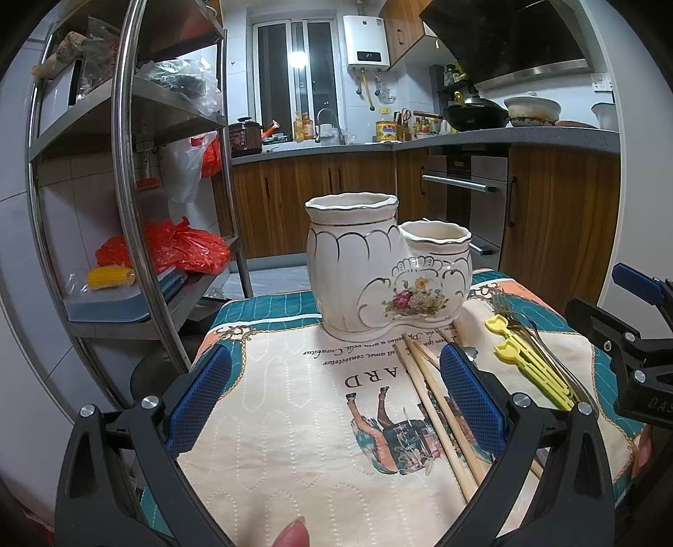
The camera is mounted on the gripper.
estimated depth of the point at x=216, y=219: 61.6 in
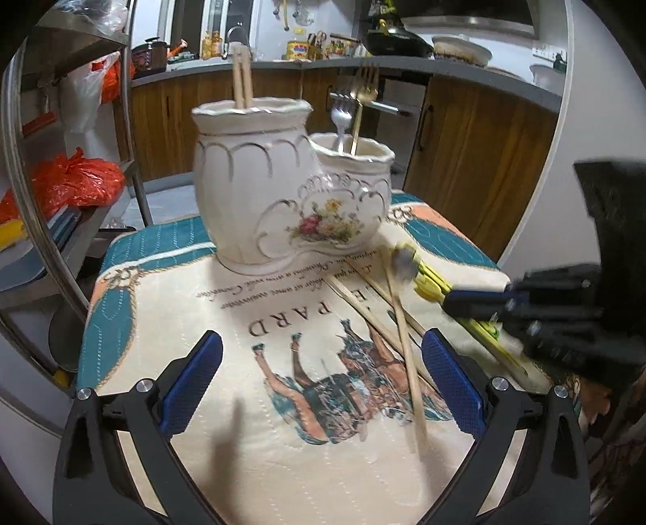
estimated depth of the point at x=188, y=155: 50.5 in
